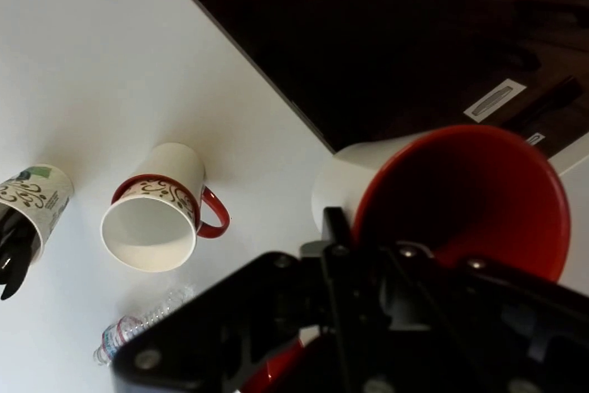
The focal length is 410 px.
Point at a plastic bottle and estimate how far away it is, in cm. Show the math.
Pixel: (122, 330)
Endpoints: (94, 357), (179, 288)
Size in pixels = √((179 - 94)² + (357 - 288)²) = 109 px
Actual size ≈ 16.6 cm
Distance from the camera = focal length · actual size / size in pixels = 410 · 16.6 / 109 = 62.4 cm
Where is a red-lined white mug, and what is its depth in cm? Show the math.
Pixel: (154, 227)
Endpoints: (132, 175), (190, 254)
Size in pixels = √((190 - 132)² + (254 - 175)²) = 98 px
Actual size ≈ 9.4 cm
Distance from the camera = focal length · actual size / size in pixels = 410 · 9.4 / 98 = 39.3 cm
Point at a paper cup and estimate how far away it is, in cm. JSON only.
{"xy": [35, 192], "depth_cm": 43.1}
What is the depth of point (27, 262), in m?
0.43
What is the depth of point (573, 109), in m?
0.61
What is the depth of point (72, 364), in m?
0.66
